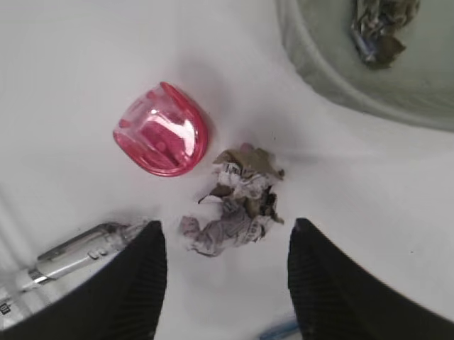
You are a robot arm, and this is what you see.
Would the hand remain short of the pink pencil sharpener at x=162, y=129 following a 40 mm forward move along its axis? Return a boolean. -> True
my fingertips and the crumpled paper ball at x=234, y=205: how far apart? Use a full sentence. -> The crumpled paper ball at x=234, y=205 lies roughly 3.9 cm from the fingertips.
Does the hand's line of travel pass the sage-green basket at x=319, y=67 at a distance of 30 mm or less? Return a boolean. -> False
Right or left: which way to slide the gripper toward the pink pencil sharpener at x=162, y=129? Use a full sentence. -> The pink pencil sharpener at x=162, y=129 lies to the gripper's left.
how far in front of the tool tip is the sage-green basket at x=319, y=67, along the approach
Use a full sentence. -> For the fingertips to be even with the sage-green basket at x=319, y=67, the arm must advance 6.6 cm.
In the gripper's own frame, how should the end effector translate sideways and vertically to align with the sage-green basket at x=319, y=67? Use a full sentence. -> To center the sage-green basket at x=319, y=67 on the tool axis, the gripper moves 4.6 cm right and 4.4 cm up.
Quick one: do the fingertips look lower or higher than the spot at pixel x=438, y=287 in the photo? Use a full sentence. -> In the photo, the fingertips appear higher than the spot at pixel x=438, y=287.
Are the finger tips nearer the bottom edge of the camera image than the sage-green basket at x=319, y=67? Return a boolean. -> True.
